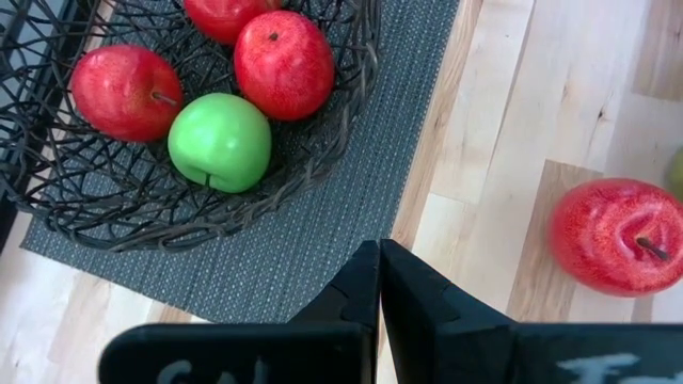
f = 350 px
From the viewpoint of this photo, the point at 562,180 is 29.2 cm away.
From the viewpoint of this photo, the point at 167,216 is 30.7 cm away.
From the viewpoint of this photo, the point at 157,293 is 33.0 cm away.
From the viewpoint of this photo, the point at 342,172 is 32.0 cm away.
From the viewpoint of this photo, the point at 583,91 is 29.9 cm away.
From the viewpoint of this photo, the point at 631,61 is 29.7 cm away.
